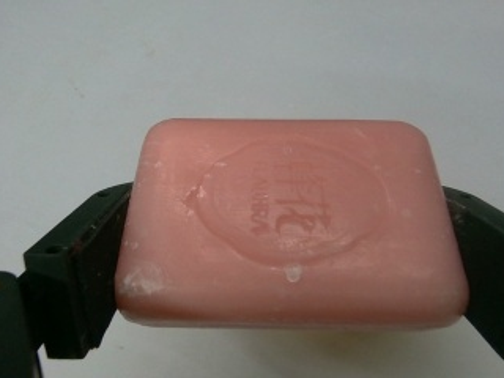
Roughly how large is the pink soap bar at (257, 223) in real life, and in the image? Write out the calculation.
Actual size ≈ 7.4 cm
Edges: (127, 222), (451, 225)
Size in pixels = sqrt((451 - 127)^2 + (225 - 222)^2) = 324 px
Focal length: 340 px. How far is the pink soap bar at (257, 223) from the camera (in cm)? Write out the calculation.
Distance = focal length * actual size / size in pixels = 340 * 7.4 / 324 = 7.8 cm
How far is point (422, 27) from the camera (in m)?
0.262
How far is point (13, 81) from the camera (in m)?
0.327
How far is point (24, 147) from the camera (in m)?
0.278
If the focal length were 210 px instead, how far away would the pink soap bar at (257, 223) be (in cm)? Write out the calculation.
Distance = focal length * actual size / size in pixels = 210 * 7.4 / 324 = 4.8 cm
